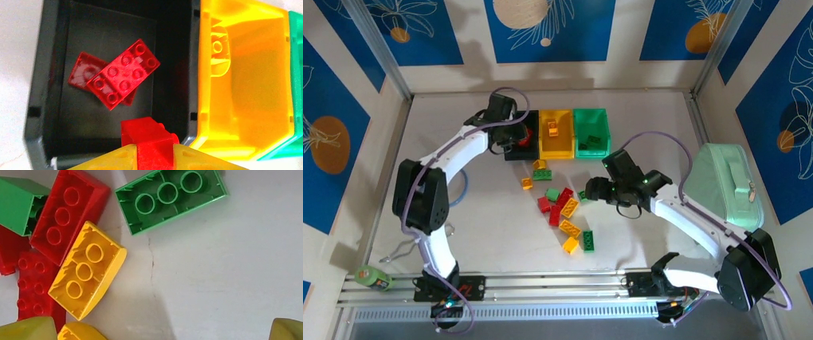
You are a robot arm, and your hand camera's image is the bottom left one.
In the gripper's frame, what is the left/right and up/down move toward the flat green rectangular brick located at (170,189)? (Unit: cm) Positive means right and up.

0.5, 1.0

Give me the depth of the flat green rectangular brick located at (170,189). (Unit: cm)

18.2

